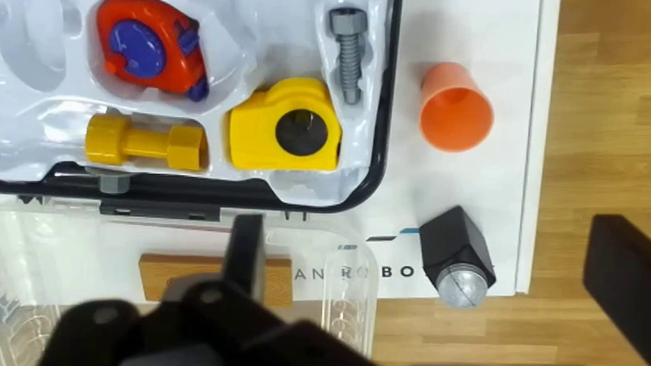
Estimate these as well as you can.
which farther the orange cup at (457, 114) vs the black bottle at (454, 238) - the black bottle
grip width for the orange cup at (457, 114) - 40 mm
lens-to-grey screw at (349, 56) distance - 316 mm
